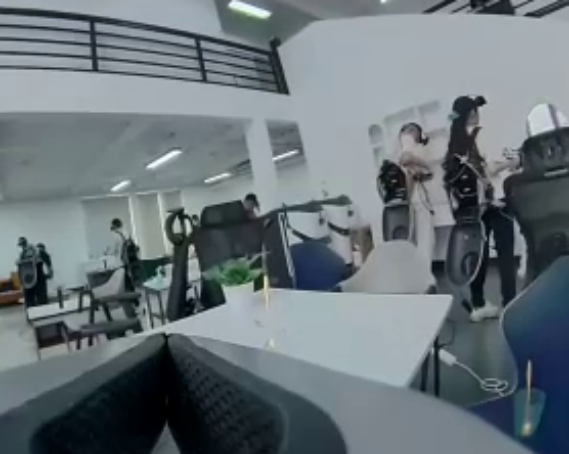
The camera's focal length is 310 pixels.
> In this image, which is closer: pixel x=156, y=250 or pixel x=220, y=13? Answer in a sentence.
Checking pixel x=156, y=250 against pixel x=220, y=13, the one with less depth is pixel x=220, y=13.
> From where this photo was taken, how far away is pixel x=279, y=328? Answer in a sentence.
Pixel x=279, y=328 lies at roughly 0.85 m from the camera.
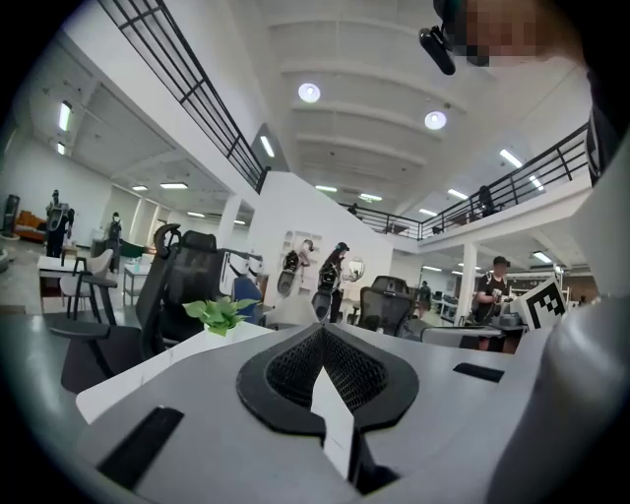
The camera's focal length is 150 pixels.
> In this image, which is closer: pixel x=256, y=241 or pixel x=397, y=325? Answer in a sentence.
Checking pixel x=256, y=241 against pixel x=397, y=325, the one with less depth is pixel x=397, y=325.
> From where this photo was taken, how far away is pixel x=227, y=333? Answer in a sentence.
Pixel x=227, y=333 lies at roughly 0.39 m from the camera.
